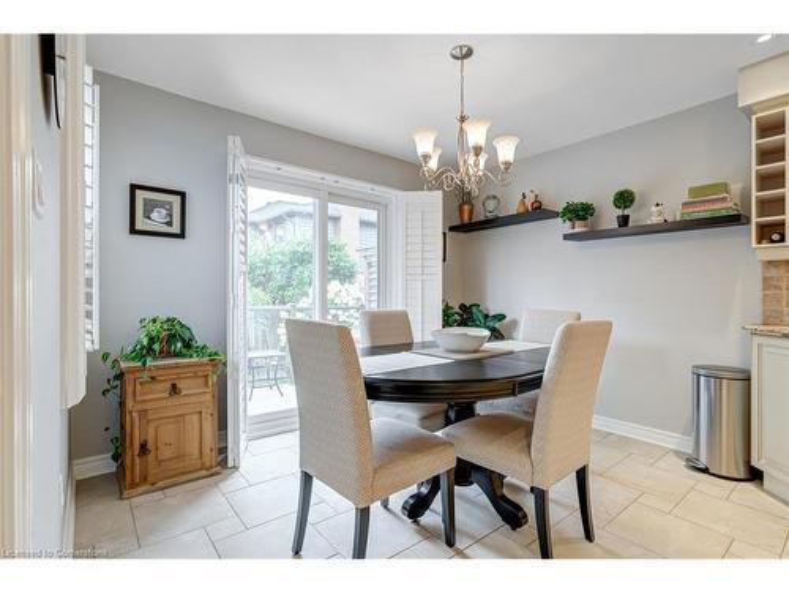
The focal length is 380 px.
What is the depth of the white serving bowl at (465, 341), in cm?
214.1
